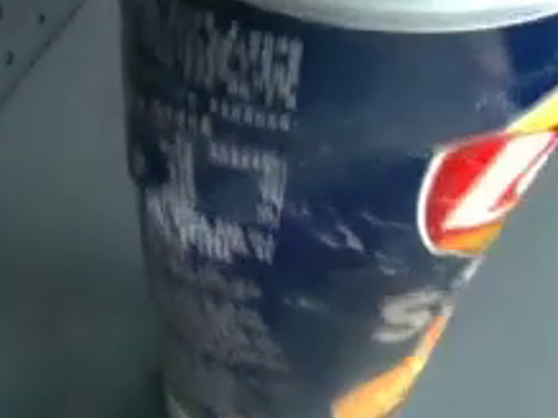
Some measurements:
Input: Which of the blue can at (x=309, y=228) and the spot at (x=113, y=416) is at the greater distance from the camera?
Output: the spot at (x=113, y=416)
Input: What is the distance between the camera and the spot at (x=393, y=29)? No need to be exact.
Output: 3 inches
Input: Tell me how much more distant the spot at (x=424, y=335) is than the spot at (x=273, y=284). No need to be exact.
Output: 1 inch
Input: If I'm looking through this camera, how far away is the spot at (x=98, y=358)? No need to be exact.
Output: 11 inches
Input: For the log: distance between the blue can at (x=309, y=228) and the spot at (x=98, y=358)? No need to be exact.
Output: 7 inches
